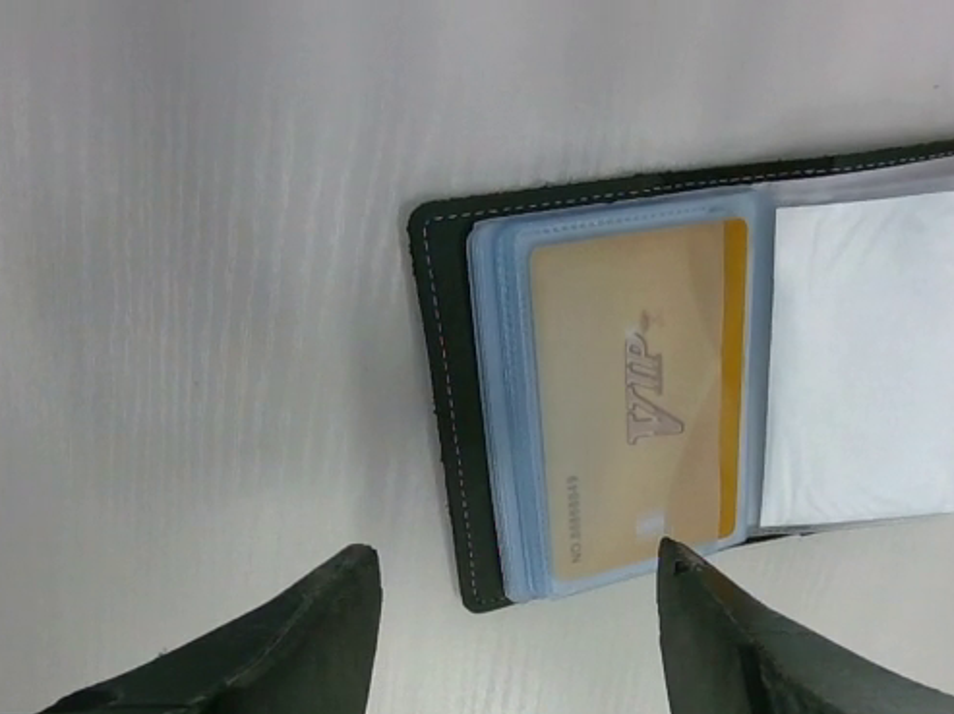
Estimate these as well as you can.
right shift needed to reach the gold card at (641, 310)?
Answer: Yes
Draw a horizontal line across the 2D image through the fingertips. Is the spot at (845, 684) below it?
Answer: Yes
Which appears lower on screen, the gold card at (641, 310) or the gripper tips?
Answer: The gripper tips
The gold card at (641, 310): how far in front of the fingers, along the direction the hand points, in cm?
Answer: 5.7 cm
